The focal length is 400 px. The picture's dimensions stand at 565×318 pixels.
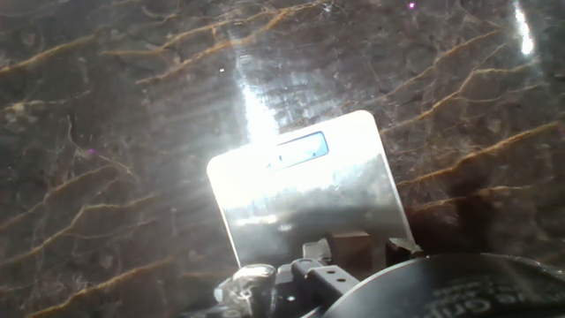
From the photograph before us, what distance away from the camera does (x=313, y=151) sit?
0.245m

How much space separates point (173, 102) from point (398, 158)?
146 mm

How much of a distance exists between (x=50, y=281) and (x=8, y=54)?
0.473 feet

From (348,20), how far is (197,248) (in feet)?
0.564

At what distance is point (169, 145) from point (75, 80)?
0.070m

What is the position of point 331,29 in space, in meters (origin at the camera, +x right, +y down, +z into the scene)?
(0.027, -0.083, 0.253)

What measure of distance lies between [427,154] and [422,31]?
0.078 meters

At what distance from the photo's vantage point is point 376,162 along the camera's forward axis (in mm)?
247

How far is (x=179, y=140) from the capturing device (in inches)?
9.85

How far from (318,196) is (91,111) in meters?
0.150

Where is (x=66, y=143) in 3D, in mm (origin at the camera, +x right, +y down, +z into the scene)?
(-138, -11, 249)

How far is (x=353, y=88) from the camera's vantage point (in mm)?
253

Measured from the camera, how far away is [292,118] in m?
0.252

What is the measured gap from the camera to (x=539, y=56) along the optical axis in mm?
255

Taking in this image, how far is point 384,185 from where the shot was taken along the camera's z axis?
0.812 feet

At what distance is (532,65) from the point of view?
0.836ft

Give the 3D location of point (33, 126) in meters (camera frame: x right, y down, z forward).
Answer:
(-0.158, -0.022, 0.249)

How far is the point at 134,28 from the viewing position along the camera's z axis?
9.90 inches
